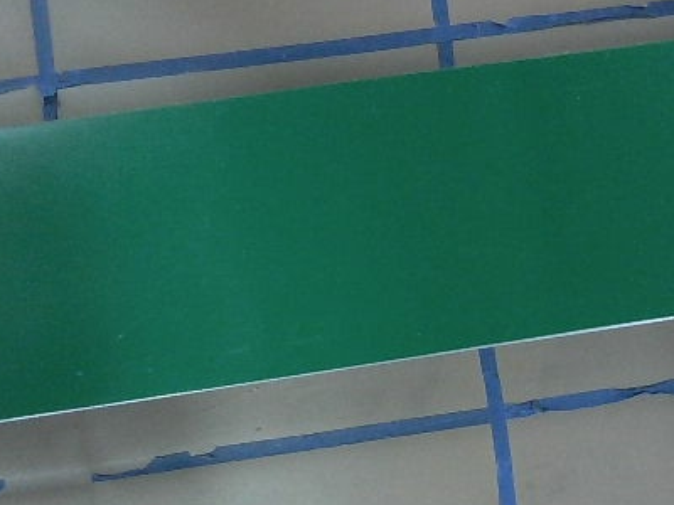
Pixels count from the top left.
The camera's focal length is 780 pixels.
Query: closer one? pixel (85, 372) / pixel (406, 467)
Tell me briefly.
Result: Should be pixel (85, 372).
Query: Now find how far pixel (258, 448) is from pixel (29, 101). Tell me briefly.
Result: approx 25.2 cm
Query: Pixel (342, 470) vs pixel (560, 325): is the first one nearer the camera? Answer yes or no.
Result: no
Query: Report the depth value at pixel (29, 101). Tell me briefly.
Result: Estimated at 49.2 cm.
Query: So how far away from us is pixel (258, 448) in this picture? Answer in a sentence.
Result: It's 47.9 cm away.
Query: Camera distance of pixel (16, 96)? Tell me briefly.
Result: Maybe 49.2 cm.
